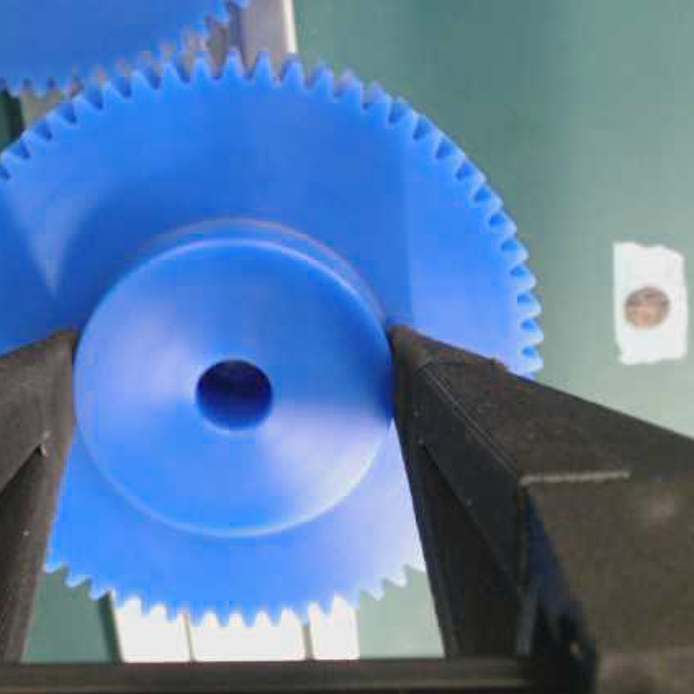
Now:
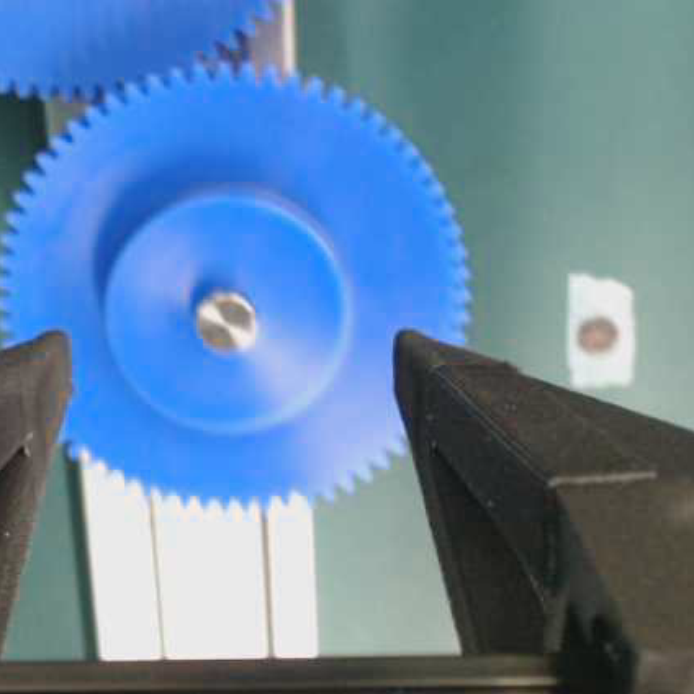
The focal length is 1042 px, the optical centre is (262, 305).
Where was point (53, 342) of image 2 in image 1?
moved
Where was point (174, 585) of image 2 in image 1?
hidden
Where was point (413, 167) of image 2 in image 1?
[441, 157]
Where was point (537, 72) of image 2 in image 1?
[569, 22]
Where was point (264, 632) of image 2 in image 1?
[300, 644]
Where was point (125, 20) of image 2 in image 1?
[99, 0]
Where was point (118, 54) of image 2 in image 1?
[95, 40]
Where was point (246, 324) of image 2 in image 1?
moved
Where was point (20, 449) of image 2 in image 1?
on the gripper
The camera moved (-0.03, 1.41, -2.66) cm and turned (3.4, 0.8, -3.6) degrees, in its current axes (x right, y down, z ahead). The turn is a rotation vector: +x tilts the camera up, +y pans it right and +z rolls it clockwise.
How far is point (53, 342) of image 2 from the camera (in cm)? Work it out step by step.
Match in image 1: it moved, so can't triangulate
Depth by eye ≈ 16.8 cm
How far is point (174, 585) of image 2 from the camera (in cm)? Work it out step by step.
Match in image 1: hidden, so can't triangulate
Depth by eye ≈ 30.5 cm
